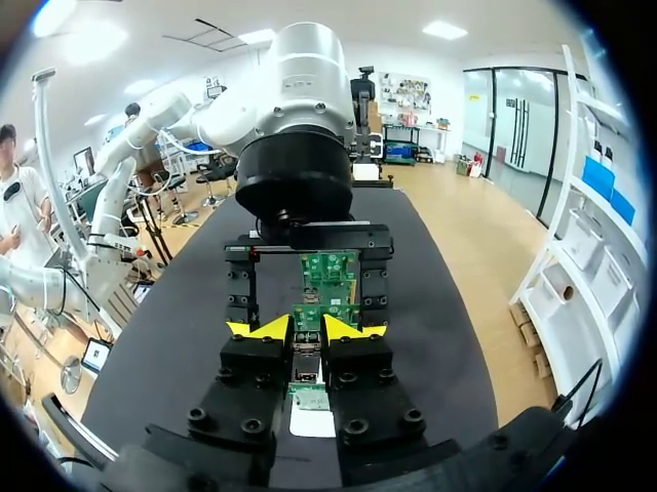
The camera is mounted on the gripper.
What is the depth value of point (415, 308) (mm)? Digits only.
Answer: 338
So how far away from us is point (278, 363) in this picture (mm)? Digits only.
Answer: 73
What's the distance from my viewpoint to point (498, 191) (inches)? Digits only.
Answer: 98.7
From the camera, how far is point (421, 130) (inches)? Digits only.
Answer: 137.0
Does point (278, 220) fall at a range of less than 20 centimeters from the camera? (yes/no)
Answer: Yes.
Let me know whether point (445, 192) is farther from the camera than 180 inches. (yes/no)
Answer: No.
